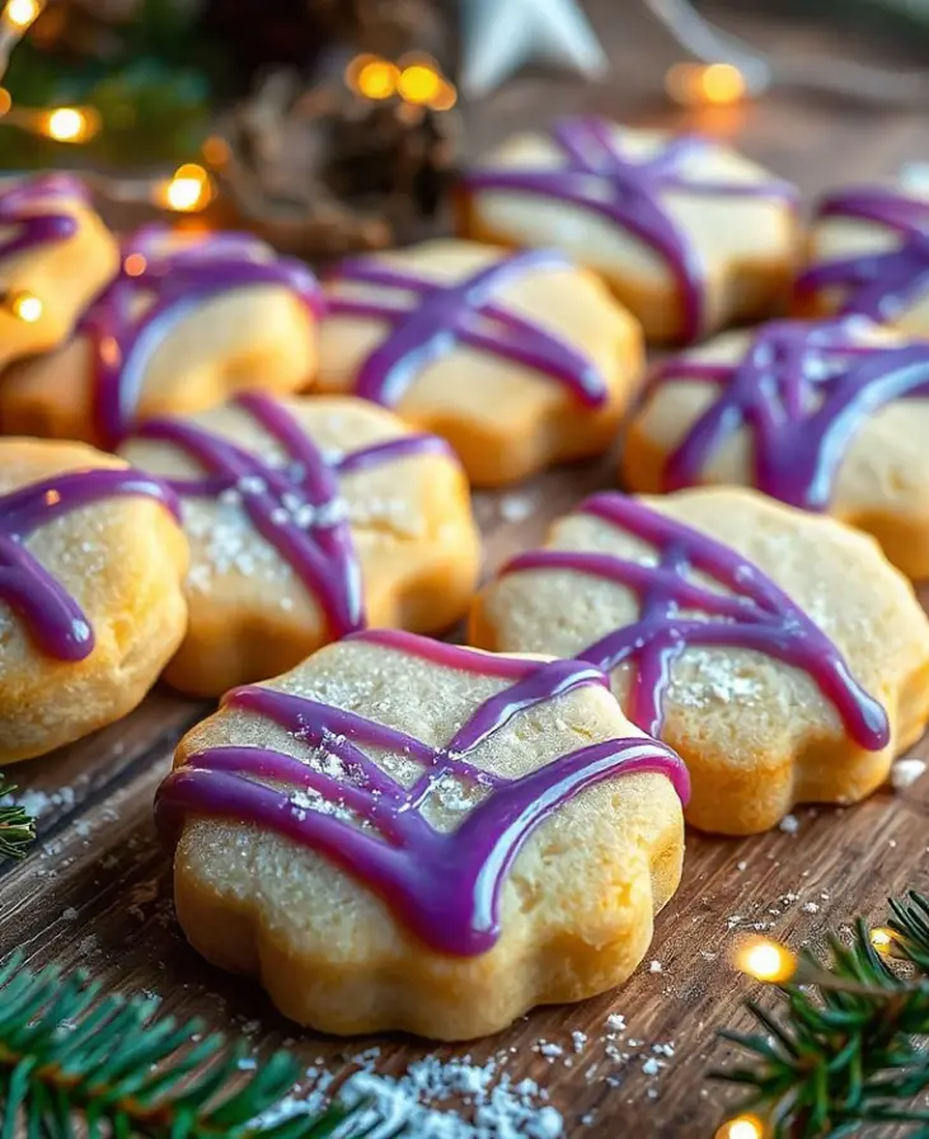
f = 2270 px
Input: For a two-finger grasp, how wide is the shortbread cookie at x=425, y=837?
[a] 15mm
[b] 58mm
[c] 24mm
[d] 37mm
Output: b
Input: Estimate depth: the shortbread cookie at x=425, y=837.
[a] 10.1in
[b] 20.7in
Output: a
